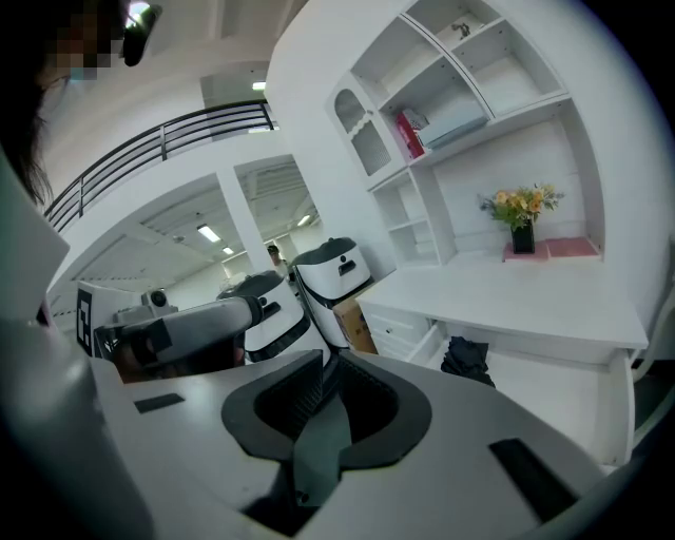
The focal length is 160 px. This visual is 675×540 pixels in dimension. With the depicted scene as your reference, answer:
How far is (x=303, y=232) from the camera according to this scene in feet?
15.914

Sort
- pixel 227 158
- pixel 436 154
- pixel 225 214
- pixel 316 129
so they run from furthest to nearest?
pixel 225 214
pixel 227 158
pixel 316 129
pixel 436 154

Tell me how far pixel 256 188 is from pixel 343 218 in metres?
1.996

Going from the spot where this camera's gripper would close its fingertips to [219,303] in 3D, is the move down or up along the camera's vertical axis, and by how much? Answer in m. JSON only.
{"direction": "up", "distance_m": 0.031}

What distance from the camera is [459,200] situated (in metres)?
0.680

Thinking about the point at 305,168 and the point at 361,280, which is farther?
the point at 305,168

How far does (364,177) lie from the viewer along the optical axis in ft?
2.745

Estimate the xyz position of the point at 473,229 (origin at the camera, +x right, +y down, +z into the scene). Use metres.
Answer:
(0.727, -0.214, 0.678)

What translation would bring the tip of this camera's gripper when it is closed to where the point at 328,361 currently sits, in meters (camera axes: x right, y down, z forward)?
(-0.048, 0.709, 1.121)

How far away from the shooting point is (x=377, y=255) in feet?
4.743

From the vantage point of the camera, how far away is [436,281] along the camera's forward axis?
0.620 metres

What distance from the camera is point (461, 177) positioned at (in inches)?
24.18

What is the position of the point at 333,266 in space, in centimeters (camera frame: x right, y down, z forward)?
(-1.1, -2.7, 118.7)

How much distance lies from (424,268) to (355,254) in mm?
599

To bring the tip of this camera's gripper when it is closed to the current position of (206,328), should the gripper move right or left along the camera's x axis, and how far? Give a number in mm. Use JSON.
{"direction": "left", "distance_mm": 78}

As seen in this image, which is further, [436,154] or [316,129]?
[316,129]

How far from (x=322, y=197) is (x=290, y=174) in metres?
1.401

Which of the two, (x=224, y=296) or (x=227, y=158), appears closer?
(x=224, y=296)

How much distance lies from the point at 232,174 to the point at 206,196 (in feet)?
3.214

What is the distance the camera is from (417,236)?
1.008 metres

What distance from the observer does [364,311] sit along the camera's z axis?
2.653ft

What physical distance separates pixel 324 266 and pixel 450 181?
3.145ft

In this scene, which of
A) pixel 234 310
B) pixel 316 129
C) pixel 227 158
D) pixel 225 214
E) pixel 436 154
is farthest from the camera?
pixel 225 214

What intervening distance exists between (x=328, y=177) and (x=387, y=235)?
39.21 inches

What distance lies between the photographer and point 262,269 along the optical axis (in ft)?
5.380

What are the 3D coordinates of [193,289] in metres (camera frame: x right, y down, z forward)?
(-4.936, 0.682, 4.485)

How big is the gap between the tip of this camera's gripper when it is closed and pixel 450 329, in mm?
555
